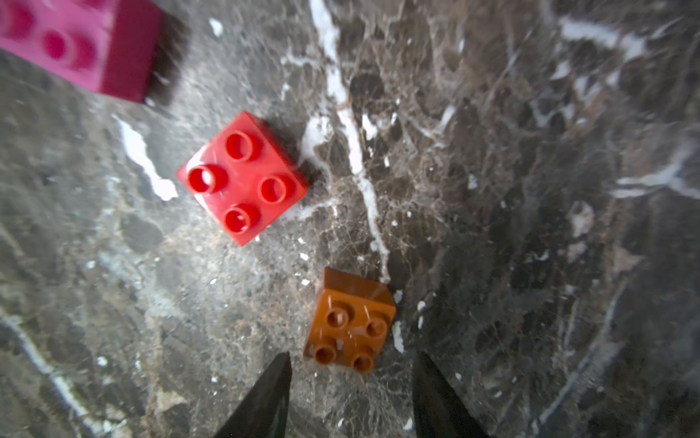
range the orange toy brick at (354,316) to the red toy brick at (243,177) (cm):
6.4
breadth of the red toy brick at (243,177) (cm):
3.3
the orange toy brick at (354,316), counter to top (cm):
2.5
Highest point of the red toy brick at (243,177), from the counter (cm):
2.3
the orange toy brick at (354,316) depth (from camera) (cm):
9.8
